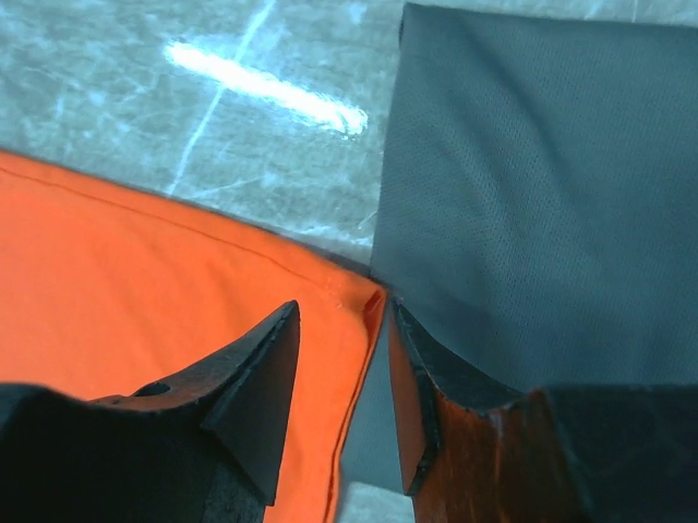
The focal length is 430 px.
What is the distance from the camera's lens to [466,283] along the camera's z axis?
0.166 m

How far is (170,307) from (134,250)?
36 mm

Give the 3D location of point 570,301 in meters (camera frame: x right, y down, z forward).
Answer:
(0.078, 0.015, 0.156)

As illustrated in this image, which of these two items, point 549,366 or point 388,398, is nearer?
point 549,366

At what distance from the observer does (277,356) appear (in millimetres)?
111

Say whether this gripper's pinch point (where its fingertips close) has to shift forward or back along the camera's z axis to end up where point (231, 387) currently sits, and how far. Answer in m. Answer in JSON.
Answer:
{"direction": "back", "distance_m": 0.072}

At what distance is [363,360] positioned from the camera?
196mm

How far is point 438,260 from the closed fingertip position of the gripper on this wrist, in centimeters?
4.5

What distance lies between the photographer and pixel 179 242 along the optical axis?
8.52 inches

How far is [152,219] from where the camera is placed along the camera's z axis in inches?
8.56

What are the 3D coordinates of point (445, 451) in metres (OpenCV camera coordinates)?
(0.011, 0.025, 0.055)

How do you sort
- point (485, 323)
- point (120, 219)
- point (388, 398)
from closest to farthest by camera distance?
1. point (485, 323)
2. point (388, 398)
3. point (120, 219)

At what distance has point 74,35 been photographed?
20.6 centimetres

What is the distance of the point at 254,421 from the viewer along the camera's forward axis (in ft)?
0.288

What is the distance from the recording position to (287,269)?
203mm

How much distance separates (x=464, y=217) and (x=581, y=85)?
0.193 feet

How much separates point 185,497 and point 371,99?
0.518 ft

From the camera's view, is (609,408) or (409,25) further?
(409,25)

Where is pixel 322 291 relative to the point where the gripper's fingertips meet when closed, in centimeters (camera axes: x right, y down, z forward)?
(-1.1, -0.4, 5.1)

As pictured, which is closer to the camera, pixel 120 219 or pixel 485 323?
pixel 485 323

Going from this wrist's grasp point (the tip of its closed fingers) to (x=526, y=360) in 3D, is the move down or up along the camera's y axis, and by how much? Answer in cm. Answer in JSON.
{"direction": "down", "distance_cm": 2.0}

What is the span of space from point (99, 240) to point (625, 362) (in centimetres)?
25.3

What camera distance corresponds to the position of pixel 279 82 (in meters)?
0.187

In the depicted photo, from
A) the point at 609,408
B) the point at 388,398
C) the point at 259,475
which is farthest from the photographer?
the point at 388,398

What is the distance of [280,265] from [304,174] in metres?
0.044

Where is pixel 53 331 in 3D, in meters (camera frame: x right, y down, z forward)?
(-0.180, 0.043, 0.252)

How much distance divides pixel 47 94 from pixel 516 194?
0.234m
